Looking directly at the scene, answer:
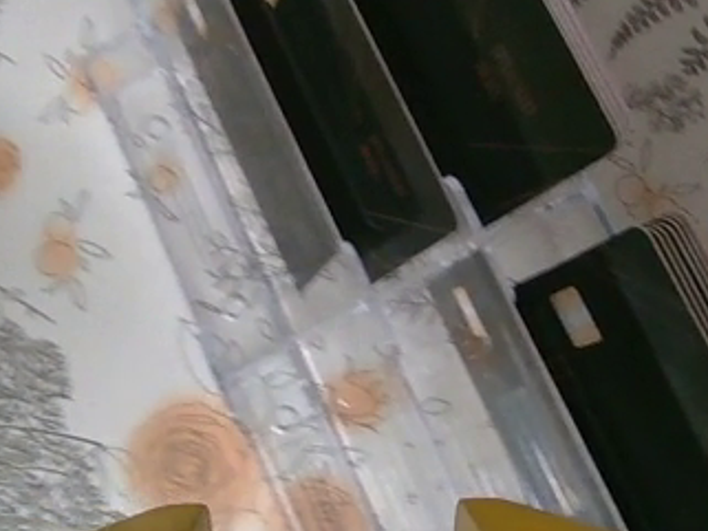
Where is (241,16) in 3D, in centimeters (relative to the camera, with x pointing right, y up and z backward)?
(-2.8, 6.1, -20.7)

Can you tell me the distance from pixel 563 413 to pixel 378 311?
9.6cm

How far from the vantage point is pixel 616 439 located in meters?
0.161

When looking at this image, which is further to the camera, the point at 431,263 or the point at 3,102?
the point at 3,102

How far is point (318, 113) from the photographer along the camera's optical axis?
193 millimetres

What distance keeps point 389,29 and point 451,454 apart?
0.132 m

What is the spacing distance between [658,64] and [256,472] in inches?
6.68

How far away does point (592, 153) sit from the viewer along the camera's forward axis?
14.8cm

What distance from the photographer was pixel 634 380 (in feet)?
0.503

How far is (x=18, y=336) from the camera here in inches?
10.61

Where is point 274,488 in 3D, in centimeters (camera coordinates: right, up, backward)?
(-2.4, -6.6, -25.9)

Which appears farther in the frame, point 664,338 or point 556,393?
point 556,393

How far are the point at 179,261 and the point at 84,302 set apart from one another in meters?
0.033

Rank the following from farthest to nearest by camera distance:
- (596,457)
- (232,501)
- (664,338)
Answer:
(232,501), (596,457), (664,338)

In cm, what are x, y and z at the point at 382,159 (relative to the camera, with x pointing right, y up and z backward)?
(0.6, 2.2, -18.0)

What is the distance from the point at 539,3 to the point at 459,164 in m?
0.037

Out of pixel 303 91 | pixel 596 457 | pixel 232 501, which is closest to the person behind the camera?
pixel 596 457

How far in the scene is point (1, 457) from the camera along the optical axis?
26.8 cm

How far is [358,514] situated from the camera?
25.6cm

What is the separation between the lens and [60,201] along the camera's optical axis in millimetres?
271

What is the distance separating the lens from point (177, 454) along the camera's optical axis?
0.860ft

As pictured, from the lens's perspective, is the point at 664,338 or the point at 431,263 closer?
the point at 664,338

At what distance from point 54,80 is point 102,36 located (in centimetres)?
2.1
